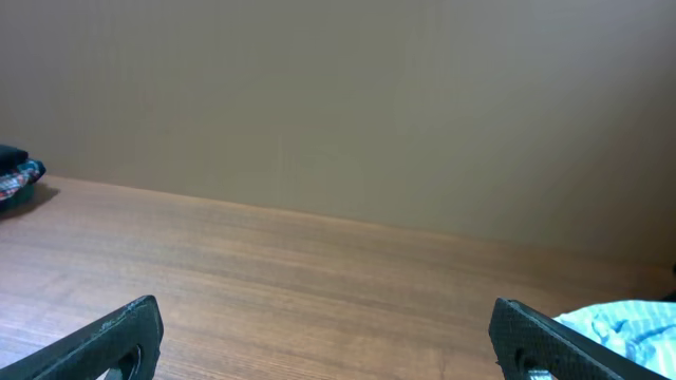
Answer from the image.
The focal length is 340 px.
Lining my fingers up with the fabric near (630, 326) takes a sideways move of 32.2 centimetres right.
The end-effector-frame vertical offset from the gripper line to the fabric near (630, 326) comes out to 22.0 centimetres down.
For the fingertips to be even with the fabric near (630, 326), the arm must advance 20.6 centimetres.
